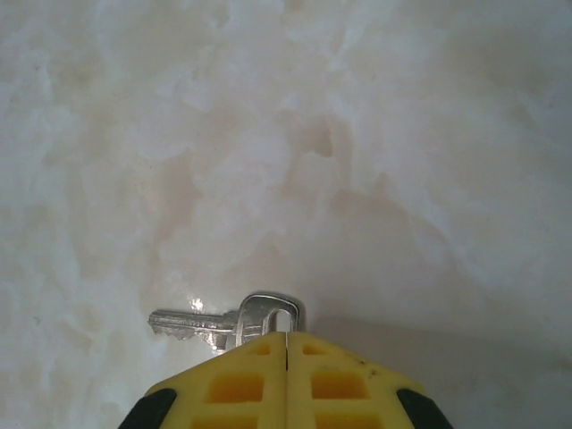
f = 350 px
I want to know how far the spot at pixel (97, 147) is from the camera. Answer in a sentence.
Answer:
The z-distance from the camera to the spot at pixel (97, 147) is 14.0 cm.
Under 10 cm from the camera, the spot at pixel (42, 229)?
Answer:
nope
how far away is the spot at pixel (253, 77) from the camera in this shot
Answer in a sentence.
Answer:
The range from the camera to the spot at pixel (253, 77) is 12.4 cm.
Is the spot at pixel (126, 159) more in the foreground than the spot at pixel (231, 365)?
Answer:
nope
what's the real distance the spot at pixel (97, 147) to the spot at pixel (253, 77)
Answer in a sentence.
Answer:
The straight-line distance between the spot at pixel (97, 147) and the spot at pixel (253, 77) is 7.0 cm.
Estimate the camera's range to the spot at pixel (75, 217). Answer in a sentence.
Answer:
The spot at pixel (75, 217) is at a depth of 13.7 cm.
distance camera the spot at pixel (75, 256)
Answer in a sentence.
Answer:
The spot at pixel (75, 256) has a depth from the camera of 13.3 cm.
Could you work out the distance between the spot at pixel (75, 217) and the spot at pixel (42, 229)? Answer in a sentence.
Answer:
Going straight from the spot at pixel (75, 217) to the spot at pixel (42, 229) covers 1.8 cm.
